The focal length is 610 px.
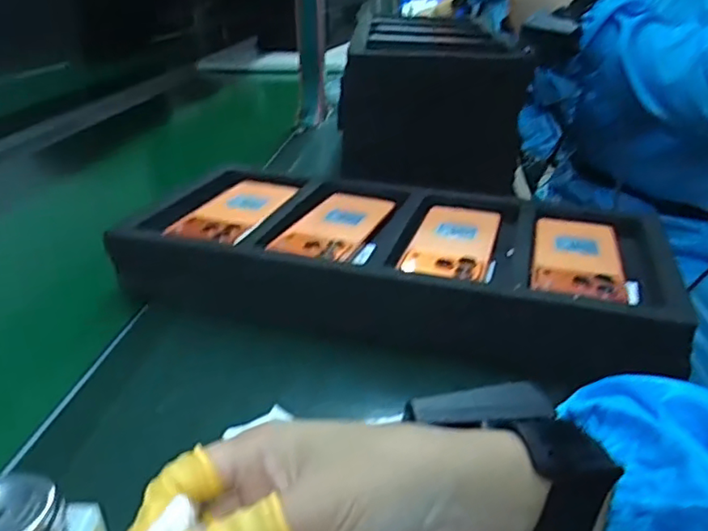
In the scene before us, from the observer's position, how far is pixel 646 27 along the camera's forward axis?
2.234ft

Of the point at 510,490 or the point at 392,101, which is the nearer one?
the point at 510,490

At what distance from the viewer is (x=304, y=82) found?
1.19 m

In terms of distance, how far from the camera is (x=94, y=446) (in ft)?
1.30

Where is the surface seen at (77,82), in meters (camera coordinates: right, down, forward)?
(-1.039, -0.690, 2.317)

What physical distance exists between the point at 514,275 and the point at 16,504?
0.38m

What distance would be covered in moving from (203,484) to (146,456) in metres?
0.21

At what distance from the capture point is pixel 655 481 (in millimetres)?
221

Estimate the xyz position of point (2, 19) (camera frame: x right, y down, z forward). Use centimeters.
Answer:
(-122.0, -85.4, 214.9)

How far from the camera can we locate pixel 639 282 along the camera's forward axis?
523mm

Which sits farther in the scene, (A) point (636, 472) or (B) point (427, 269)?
(B) point (427, 269)

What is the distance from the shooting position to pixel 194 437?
40.7cm

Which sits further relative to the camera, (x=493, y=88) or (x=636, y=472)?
(x=493, y=88)

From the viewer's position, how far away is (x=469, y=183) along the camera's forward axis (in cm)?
78.2

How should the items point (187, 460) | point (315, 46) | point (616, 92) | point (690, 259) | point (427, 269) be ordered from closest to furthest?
point (187, 460)
point (427, 269)
point (616, 92)
point (690, 259)
point (315, 46)

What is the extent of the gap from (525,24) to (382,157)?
237 mm

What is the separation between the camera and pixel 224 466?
21.1 centimetres

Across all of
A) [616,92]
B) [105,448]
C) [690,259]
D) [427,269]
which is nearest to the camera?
[105,448]

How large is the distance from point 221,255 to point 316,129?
65.9 centimetres

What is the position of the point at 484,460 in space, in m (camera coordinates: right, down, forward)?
(0.046, 0.069, 0.213)

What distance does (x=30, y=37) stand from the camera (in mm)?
2193

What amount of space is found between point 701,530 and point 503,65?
59.0cm

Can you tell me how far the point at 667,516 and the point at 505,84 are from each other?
23.09 inches
